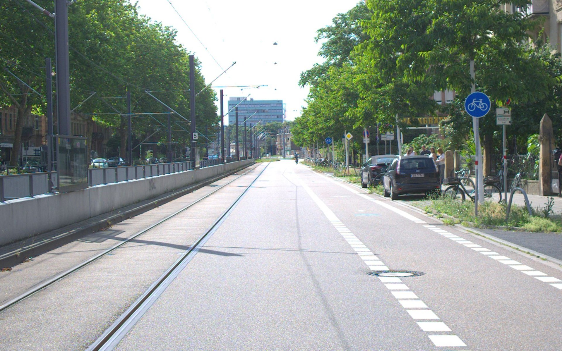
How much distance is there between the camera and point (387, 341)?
8310 mm

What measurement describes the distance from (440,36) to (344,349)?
1703cm

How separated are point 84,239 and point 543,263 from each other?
345 inches

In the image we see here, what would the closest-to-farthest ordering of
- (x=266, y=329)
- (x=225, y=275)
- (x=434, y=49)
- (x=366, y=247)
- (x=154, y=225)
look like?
1. (x=266, y=329)
2. (x=225, y=275)
3. (x=366, y=247)
4. (x=154, y=225)
5. (x=434, y=49)

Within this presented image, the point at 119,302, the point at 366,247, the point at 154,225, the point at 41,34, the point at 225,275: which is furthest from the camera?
the point at 41,34

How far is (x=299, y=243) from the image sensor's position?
58.8ft

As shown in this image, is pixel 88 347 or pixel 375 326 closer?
pixel 88 347

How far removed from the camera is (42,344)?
26.9ft

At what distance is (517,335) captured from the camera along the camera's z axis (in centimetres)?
864

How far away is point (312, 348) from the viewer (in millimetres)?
8162

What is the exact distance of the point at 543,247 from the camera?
16.9 meters

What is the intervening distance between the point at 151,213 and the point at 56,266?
42.8 feet

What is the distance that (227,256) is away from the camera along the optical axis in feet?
51.2

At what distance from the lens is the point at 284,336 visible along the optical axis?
8.65 meters

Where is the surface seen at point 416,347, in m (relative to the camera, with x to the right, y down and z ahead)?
(1.11, 1.42, 8.13)

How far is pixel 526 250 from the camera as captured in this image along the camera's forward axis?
1649 centimetres

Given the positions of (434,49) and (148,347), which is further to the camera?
(434,49)

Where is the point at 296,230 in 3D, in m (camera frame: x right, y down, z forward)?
(0.36, 1.21, 20.88)

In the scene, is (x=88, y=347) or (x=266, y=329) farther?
(x=266, y=329)

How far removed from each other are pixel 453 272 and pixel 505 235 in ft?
19.6

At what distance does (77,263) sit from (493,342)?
25.9ft

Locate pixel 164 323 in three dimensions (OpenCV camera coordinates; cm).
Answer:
(-106, 139, 926)

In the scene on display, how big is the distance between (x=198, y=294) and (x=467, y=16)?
15.3 metres
